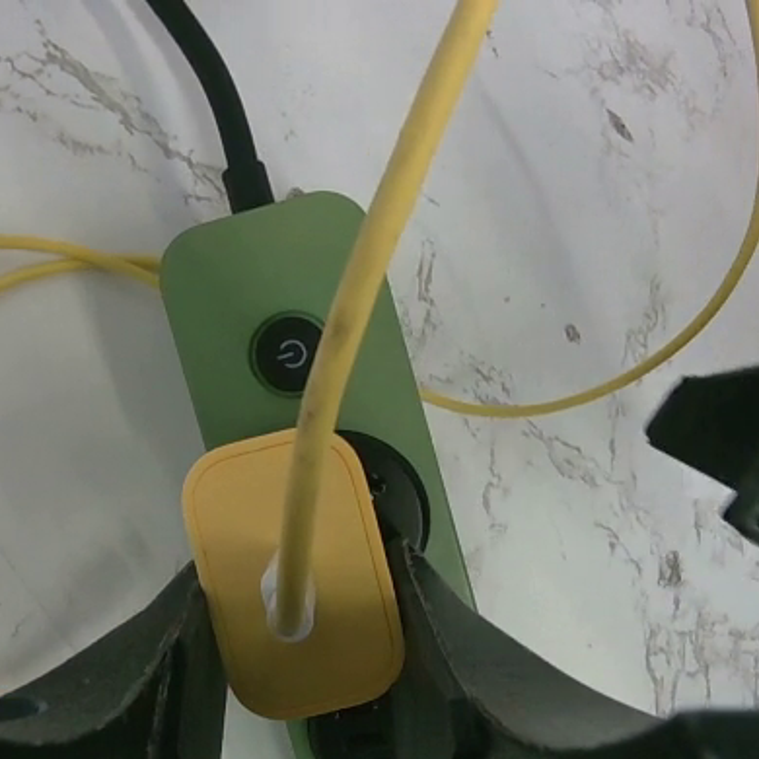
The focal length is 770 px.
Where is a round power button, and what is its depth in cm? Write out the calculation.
Location: (292, 357)
Edges: (270, 387), (293, 313)
Span in the image = √((293 − 270)² + (387 − 313)²) = 77 px
True span ≈ 1.5 cm
Depth = focal length × true span / span in the image = 770 × 1.5 / 77 = 15.0 cm
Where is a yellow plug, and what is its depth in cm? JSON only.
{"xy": [285, 565], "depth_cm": 11.5}
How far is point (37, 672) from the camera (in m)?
0.166
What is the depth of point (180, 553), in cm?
18.2
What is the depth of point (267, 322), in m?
0.153
